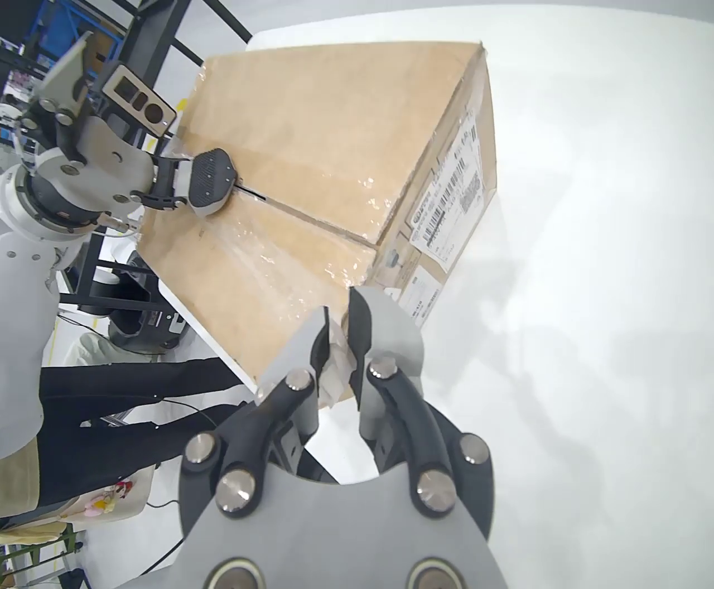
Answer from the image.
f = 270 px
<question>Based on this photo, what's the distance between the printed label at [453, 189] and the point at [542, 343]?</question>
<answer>The printed label at [453, 189] and the point at [542, 343] sit about 167 millimeters from each other.</answer>
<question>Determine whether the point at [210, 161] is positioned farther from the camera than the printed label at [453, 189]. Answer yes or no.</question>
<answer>yes</answer>
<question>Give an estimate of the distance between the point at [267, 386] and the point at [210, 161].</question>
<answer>The 3D distance between the point at [267, 386] and the point at [210, 161] comes to 228 millimeters.</answer>
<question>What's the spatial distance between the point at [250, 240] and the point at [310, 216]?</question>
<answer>distance from the point at [250, 240] to the point at [310, 216] is roughly 61 millimeters</answer>
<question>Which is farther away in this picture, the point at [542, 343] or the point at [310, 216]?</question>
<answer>Of the point at [542, 343] and the point at [310, 216], the more remote from the camera is the point at [542, 343].</answer>
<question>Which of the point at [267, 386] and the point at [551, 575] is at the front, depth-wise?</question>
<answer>Of the point at [267, 386] and the point at [551, 575], the one in front from the camera's view is the point at [267, 386].</answer>
